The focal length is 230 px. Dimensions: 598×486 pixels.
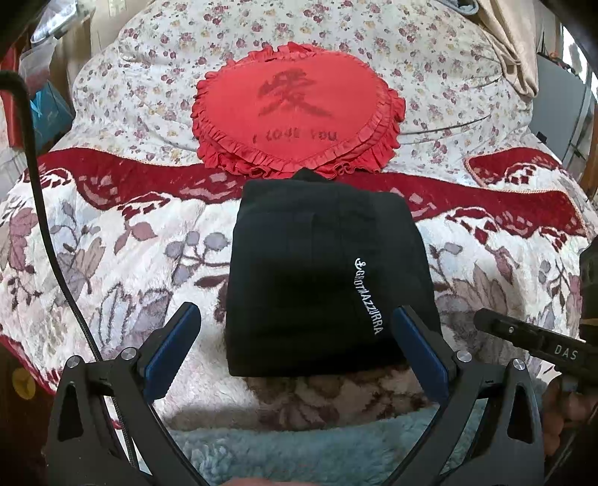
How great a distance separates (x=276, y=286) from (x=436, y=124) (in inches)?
23.27

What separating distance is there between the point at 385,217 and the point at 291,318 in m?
0.131

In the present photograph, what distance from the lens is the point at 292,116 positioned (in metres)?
0.330

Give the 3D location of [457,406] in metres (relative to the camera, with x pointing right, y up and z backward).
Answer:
(0.048, -0.048, -0.042)

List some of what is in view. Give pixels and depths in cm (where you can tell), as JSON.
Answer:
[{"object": "floral fleece blanket", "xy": [112, 243], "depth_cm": 25.1}, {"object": "black pants", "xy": [325, 284], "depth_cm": 17.0}, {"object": "flowered quilt", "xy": [430, 56]}, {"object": "black cable", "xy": [44, 231]}, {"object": "red heart-shaped frilled cushion", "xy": [299, 112], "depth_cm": 33.1}]

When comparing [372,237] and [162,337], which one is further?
[372,237]

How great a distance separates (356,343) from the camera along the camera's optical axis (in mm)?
149

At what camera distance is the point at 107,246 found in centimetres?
24.7

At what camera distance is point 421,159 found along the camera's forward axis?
49.7 cm

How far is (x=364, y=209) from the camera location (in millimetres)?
210

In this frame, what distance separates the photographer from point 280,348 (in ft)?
0.481

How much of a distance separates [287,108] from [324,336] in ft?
1.114

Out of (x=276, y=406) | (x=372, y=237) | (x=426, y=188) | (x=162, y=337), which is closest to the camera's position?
(x=162, y=337)

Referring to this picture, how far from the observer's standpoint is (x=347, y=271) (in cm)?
17.8

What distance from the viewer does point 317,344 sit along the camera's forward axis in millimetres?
148

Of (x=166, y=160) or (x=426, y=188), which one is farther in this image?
(x=166, y=160)

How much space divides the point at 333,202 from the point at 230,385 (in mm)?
189

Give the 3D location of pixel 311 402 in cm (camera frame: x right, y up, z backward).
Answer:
(1.3, -13.2, -16.0)
